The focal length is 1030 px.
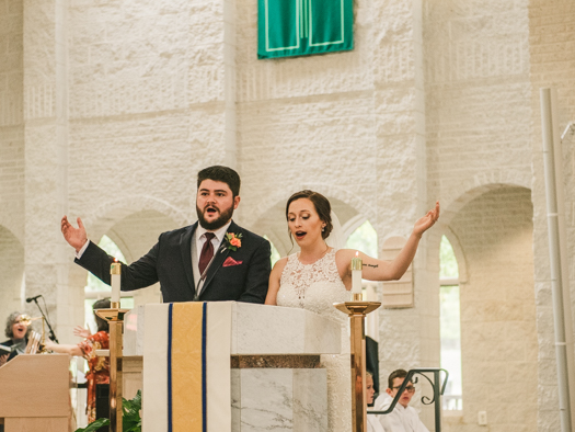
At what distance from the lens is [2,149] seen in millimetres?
12635

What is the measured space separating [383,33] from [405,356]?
3.43 metres

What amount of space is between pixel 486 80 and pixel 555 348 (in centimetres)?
311

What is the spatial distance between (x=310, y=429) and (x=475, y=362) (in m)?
10.1

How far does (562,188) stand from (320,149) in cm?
287

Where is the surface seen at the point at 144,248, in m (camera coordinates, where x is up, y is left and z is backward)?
(-0.48, 2.15, -15.29)

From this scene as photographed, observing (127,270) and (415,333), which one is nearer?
(127,270)

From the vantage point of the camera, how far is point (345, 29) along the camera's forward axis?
11269mm

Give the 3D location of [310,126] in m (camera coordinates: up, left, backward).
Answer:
(0.99, -0.25, -11.42)

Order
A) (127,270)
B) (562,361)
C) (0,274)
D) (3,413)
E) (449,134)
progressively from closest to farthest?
(127,270) < (3,413) < (562,361) < (449,134) < (0,274)

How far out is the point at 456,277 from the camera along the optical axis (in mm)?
13964

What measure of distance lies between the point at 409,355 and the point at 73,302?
4065 mm

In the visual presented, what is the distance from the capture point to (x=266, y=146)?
11.6 m

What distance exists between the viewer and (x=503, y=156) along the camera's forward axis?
10.9 metres

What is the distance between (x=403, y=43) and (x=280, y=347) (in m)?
8.20

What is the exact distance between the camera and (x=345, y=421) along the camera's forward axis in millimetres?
3773

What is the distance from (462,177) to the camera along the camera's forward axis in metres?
11.0

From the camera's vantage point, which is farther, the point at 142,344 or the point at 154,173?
the point at 154,173

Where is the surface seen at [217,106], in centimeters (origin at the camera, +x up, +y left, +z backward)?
(122, 79, -1152)

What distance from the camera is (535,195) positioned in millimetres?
9868

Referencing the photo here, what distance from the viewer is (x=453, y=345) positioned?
13861 millimetres

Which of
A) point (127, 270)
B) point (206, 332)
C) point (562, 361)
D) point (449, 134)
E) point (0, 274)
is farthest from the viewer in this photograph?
point (0, 274)
